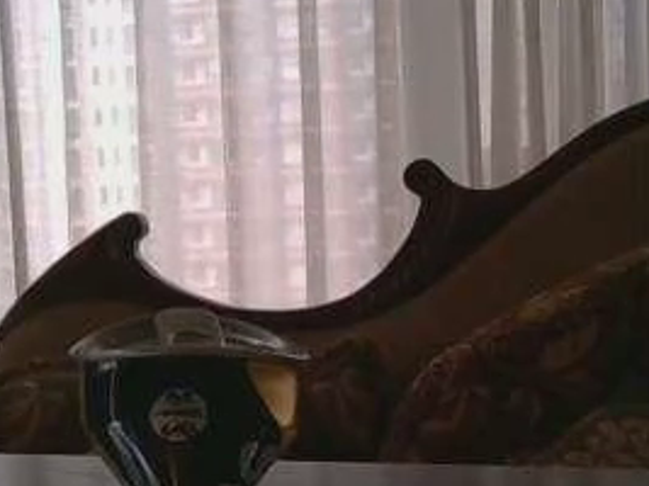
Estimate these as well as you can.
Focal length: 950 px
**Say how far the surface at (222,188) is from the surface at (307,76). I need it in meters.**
0.338 m.

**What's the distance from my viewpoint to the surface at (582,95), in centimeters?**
217.7 cm.

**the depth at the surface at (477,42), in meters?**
2.214 m.

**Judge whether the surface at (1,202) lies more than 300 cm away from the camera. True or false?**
False.

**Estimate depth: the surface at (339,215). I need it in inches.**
90.1 in.

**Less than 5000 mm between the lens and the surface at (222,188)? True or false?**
True.

